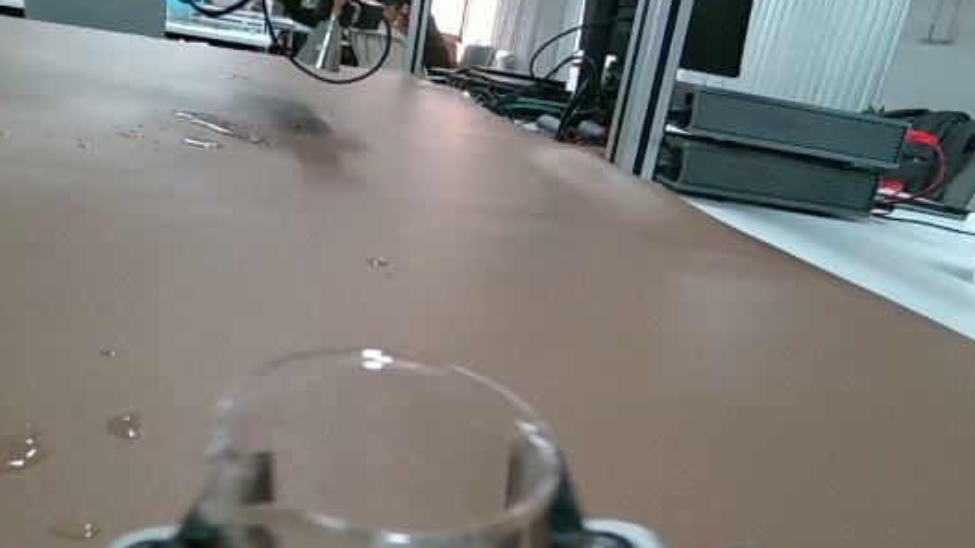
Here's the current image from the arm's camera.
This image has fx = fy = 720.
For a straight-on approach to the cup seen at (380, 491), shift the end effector 0.5 cm left and 1.0 cm down.
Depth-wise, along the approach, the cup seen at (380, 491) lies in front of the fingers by 1.2 cm.
